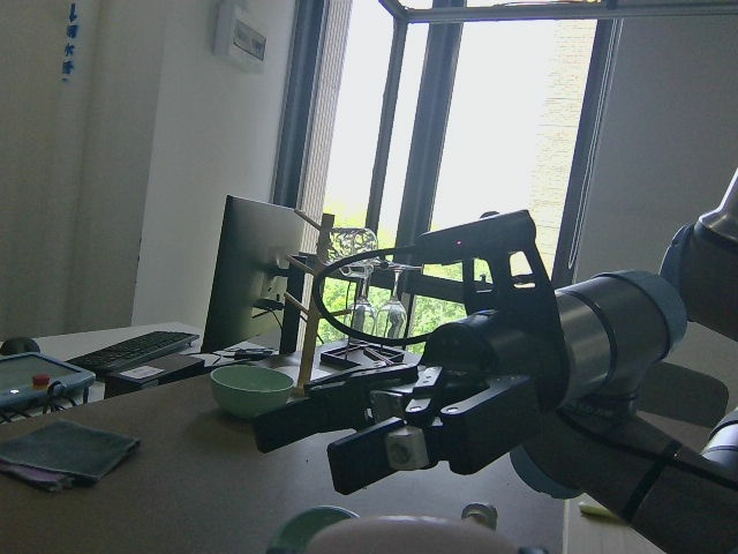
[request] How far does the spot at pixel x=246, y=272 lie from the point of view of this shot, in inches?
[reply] 45.5 in
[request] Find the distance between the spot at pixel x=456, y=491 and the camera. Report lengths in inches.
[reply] 27.8 in
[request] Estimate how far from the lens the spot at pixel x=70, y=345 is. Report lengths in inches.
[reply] 56.0 in
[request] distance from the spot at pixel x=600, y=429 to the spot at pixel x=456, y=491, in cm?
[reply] 35.5 cm
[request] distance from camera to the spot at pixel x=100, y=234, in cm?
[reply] 233.0 cm
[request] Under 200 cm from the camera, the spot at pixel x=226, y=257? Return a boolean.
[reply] true
